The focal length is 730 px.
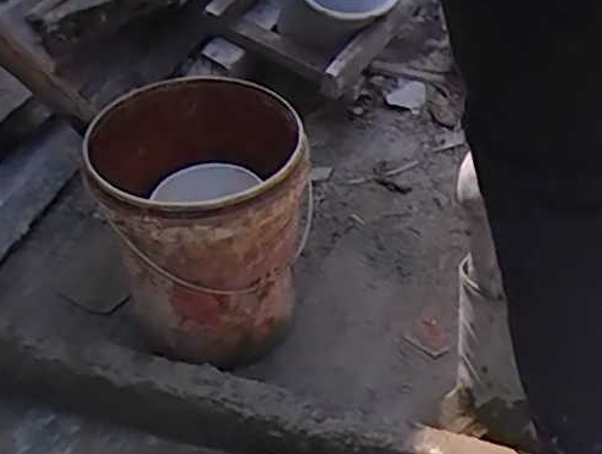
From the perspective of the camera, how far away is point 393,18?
1.616 m

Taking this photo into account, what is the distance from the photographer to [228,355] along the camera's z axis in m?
1.119

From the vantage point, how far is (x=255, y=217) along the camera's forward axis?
950 mm

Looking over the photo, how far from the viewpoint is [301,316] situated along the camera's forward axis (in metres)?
1.227

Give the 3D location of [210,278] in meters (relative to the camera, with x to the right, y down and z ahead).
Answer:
(-0.123, 0.070, 0.991)

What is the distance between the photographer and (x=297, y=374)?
114.2 cm

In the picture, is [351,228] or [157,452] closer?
[157,452]

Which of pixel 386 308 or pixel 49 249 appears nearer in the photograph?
pixel 386 308

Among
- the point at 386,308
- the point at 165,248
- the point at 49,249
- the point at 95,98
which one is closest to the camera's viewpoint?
the point at 165,248

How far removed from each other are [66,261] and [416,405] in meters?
0.702

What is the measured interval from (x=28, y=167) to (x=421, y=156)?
80.4 centimetres

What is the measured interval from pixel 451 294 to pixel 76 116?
2.265ft

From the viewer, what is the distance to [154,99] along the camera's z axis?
1.091 meters

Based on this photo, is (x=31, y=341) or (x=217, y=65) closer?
(x=31, y=341)

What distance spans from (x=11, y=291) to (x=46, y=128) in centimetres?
38.0

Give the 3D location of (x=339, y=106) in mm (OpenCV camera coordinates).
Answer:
(91, -285, 1736)

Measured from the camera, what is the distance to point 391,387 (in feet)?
3.678

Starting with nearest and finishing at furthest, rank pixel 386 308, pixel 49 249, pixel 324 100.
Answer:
pixel 386 308 < pixel 49 249 < pixel 324 100

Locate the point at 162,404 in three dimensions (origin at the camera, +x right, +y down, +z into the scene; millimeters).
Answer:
(-186, 238, 979)

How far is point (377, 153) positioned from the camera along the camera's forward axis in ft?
5.176

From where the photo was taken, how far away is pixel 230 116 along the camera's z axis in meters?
1.172

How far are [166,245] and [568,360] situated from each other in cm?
63.6

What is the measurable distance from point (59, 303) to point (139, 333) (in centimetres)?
19.1
